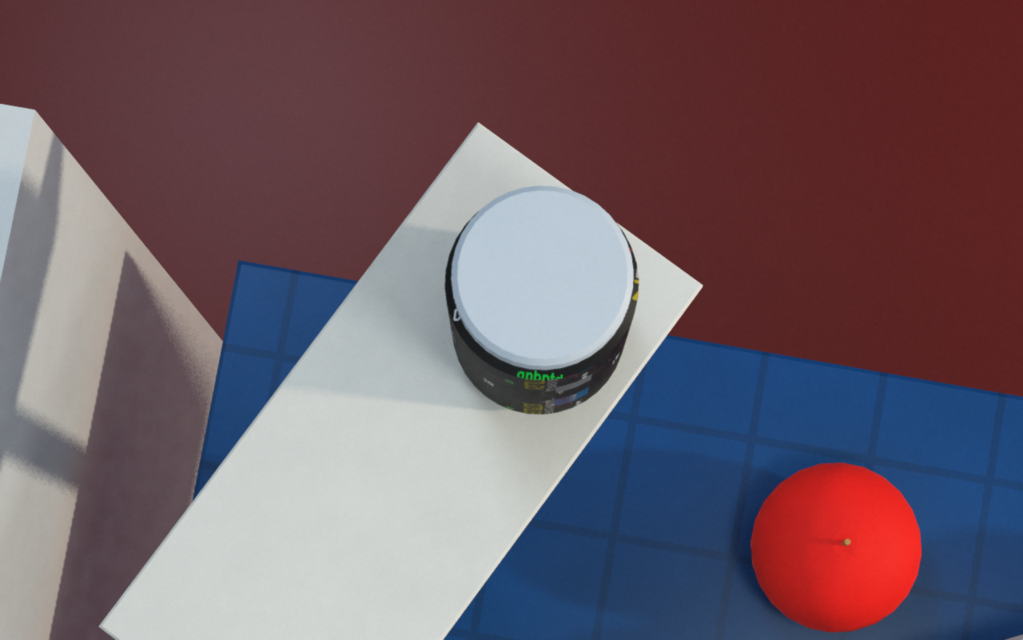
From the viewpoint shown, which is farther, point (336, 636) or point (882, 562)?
point (882, 562)

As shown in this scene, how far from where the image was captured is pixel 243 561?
1.03 meters

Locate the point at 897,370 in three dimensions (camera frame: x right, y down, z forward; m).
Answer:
(0.271, 0.036, 1.958)

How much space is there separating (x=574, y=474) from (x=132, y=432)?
0.28 metres

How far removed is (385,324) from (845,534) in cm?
27.0

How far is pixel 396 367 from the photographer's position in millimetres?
1037

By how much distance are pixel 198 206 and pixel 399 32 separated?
7.46 inches

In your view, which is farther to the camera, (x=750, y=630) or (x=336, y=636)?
(x=750, y=630)

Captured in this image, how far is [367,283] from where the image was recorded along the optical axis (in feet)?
3.42

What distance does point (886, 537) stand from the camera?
3.973 feet

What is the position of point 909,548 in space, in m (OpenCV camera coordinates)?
(0.174, 0.100, 1.218)

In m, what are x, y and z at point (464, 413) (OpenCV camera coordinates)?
(-0.017, 0.035, 1.035)

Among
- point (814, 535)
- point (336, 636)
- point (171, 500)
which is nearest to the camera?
point (336, 636)

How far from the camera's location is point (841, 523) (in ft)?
3.96

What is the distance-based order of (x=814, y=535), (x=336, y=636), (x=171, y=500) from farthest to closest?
(x=171, y=500), (x=814, y=535), (x=336, y=636)

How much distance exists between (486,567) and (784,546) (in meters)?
0.23

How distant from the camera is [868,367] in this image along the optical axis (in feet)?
6.42

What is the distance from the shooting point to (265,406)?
103.6cm

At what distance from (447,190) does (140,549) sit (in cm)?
55.5

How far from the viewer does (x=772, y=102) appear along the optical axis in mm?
1984

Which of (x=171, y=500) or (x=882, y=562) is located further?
(x=171, y=500)

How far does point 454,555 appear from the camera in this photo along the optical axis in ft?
3.37
